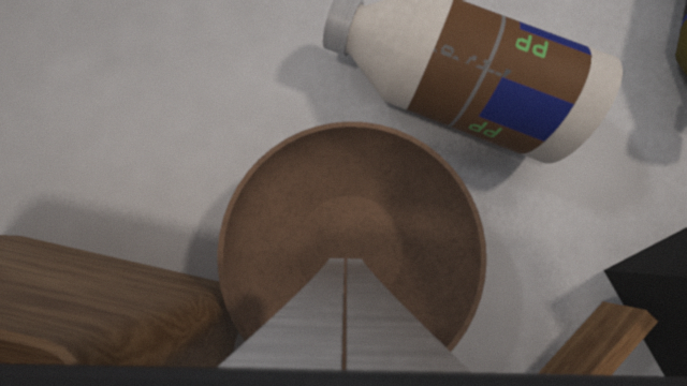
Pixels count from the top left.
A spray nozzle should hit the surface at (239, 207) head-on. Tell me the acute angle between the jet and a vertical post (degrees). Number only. 74
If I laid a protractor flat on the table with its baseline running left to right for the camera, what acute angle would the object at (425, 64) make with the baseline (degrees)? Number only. 22
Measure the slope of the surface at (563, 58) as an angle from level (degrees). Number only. 5
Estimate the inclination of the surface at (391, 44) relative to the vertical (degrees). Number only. 43
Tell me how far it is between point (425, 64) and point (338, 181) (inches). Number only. 3.1
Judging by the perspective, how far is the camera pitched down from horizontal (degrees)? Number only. 80
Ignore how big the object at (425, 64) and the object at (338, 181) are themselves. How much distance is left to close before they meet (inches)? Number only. 0.8
